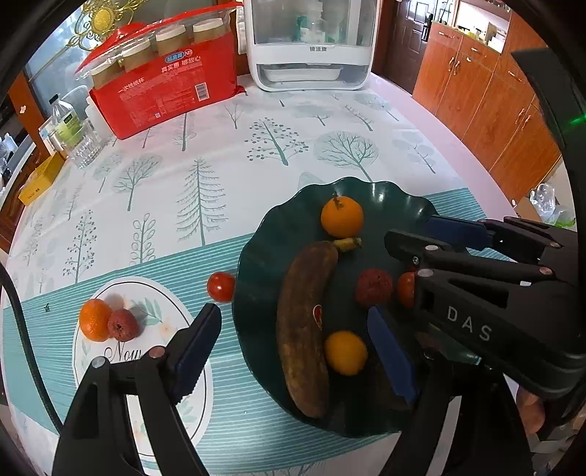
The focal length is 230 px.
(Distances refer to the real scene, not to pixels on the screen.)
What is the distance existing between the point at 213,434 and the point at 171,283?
15.1cm

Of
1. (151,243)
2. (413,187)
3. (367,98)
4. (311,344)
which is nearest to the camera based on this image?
(311,344)

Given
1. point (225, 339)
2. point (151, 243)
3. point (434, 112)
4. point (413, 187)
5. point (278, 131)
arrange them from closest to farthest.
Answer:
point (225, 339) → point (151, 243) → point (413, 187) → point (278, 131) → point (434, 112)

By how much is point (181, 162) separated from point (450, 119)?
1.979m

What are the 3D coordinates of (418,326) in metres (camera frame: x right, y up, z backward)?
(0.112, -0.069, -0.168)

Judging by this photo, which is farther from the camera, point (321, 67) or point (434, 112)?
point (434, 112)

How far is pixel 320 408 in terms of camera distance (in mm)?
120

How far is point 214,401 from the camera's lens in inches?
5.97

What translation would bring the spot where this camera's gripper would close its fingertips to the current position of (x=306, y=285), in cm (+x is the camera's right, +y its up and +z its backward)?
(1.1, 0.8, -3.2)

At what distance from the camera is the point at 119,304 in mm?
188

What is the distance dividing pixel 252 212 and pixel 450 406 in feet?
0.971

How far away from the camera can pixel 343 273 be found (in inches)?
7.75

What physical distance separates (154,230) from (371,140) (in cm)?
32.7

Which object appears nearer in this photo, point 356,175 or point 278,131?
point 356,175

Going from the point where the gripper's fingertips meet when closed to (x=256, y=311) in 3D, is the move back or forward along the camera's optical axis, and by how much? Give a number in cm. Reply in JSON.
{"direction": "forward", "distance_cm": 4.0}

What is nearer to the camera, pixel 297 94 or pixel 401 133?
pixel 401 133

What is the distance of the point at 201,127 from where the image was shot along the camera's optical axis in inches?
12.81

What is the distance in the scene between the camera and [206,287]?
20.0cm

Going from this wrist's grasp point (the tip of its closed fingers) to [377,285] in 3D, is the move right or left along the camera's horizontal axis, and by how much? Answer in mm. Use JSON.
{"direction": "right", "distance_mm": 68}

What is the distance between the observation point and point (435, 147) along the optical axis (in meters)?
0.308

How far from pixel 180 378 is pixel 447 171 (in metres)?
0.394

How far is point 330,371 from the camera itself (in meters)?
0.152

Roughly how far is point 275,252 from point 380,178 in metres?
0.172

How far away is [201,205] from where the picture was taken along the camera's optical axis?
24.5 centimetres

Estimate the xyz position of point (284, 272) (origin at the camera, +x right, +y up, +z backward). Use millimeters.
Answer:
(-6, -21, -194)

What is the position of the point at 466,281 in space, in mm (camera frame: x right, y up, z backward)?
(63, -12, -62)

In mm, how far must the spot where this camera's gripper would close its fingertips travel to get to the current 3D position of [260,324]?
49
